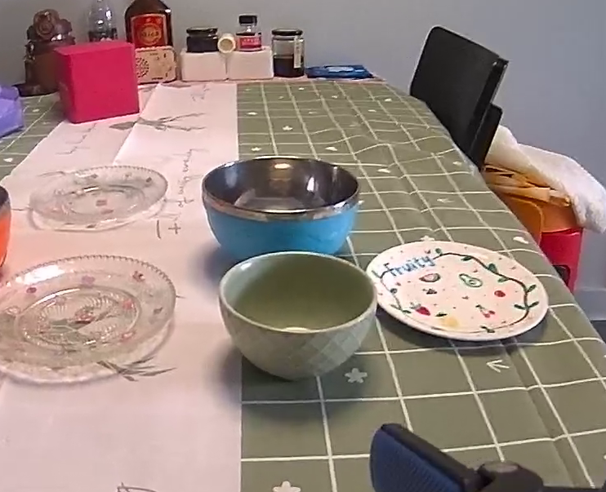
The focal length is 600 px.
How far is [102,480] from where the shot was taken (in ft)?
0.98

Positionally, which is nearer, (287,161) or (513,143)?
(287,161)

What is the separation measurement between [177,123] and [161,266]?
0.46m

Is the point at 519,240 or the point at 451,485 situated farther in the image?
the point at 519,240

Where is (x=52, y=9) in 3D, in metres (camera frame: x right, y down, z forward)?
(-0.502, -0.509, 1.140)

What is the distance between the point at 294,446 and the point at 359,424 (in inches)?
1.70

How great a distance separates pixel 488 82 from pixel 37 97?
0.85 metres

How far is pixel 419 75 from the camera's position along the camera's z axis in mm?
1142

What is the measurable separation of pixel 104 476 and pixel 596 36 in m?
1.48

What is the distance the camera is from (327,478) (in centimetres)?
31.3

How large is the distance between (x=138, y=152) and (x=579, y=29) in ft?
3.72

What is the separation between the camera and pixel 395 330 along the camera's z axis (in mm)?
439

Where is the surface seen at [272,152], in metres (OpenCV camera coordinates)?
(-0.038, -0.123, 0.799)

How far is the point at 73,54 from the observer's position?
0.90 m

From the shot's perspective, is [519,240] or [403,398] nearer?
[403,398]

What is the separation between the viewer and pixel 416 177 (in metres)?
0.72

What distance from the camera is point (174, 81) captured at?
3.964ft

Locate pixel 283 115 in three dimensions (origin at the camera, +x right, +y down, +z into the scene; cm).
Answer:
(-2.6, -20.7, 96.1)

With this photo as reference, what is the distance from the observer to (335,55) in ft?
4.32

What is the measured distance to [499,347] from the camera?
0.42 meters

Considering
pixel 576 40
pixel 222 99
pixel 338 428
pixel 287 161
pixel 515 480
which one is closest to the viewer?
pixel 515 480

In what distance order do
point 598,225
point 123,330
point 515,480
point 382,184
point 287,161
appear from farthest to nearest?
point 598,225, point 382,184, point 287,161, point 123,330, point 515,480

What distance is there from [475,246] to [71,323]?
36.5cm
